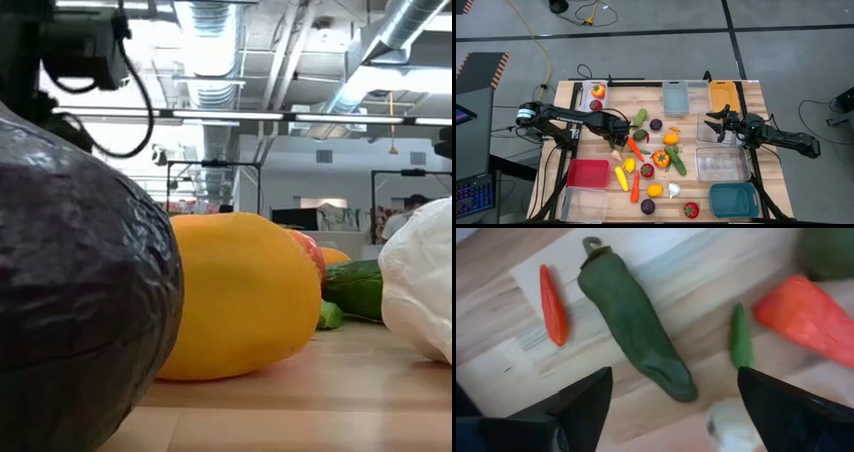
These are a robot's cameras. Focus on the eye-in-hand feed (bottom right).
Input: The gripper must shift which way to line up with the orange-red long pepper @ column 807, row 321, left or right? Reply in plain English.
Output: Horizontally, the orange-red long pepper @ column 807, row 321 is offset from the gripper to the right.
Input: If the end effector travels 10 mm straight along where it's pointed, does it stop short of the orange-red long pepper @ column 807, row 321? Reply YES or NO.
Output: YES.
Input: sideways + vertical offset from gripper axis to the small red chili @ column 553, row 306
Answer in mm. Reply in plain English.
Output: In the plane normal to the approach direction, the tool must move to align with the small red chili @ column 553, row 306 by 88 mm to the left and 29 mm up.
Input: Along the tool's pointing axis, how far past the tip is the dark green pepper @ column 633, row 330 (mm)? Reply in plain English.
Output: Along where the gripper points, the separation between its tips and the dark green pepper @ column 633, row 330 is 32 mm.
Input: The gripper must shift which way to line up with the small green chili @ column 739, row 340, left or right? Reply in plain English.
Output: With respect to the fingers, the small green chili @ column 739, row 340 is located on the right.
